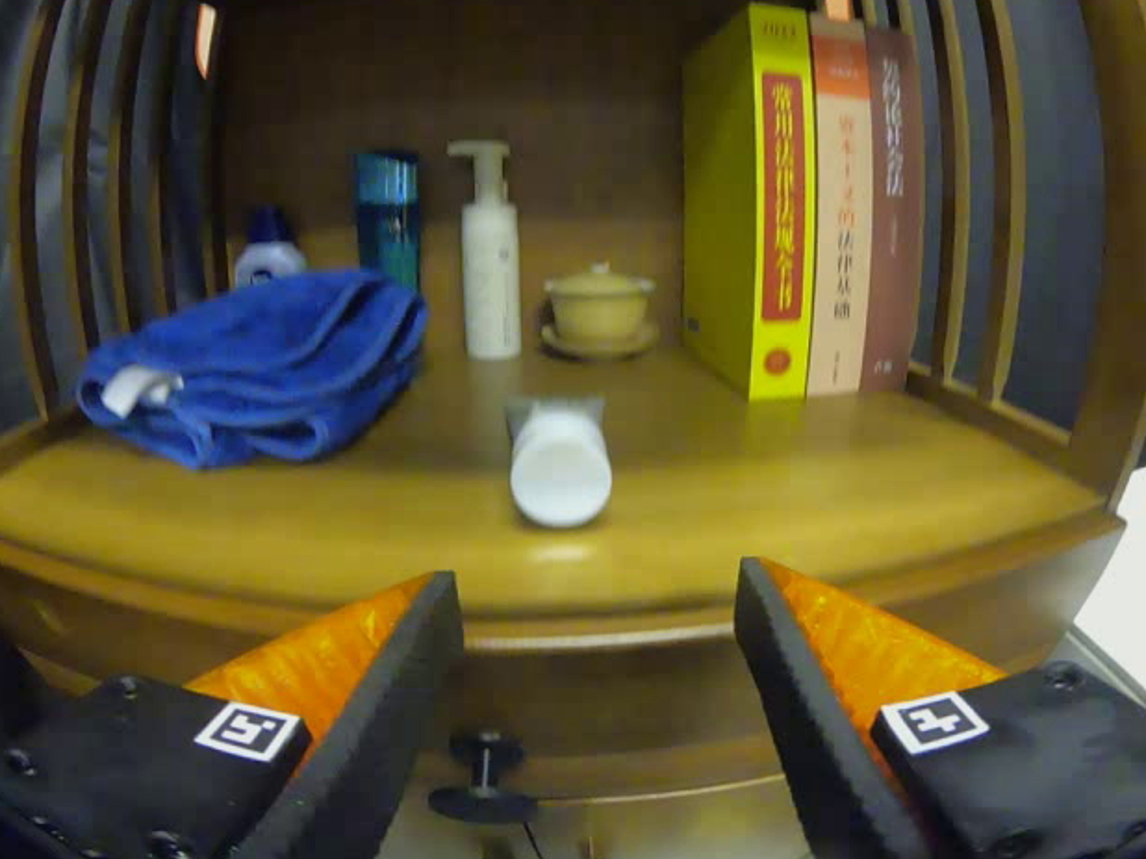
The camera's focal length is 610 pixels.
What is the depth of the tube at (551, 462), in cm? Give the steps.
Physical size ≈ 3.5 cm
Edge pixels: (510, 462), (609, 462)
Size in the image = 609 − 510 = 99 px
Distance = focal length × physical size / size in the image = 610 × 3.5 / 99 = 21.6 cm
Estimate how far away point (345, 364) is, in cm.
28.8
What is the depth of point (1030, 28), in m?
0.71
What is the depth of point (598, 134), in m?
0.47
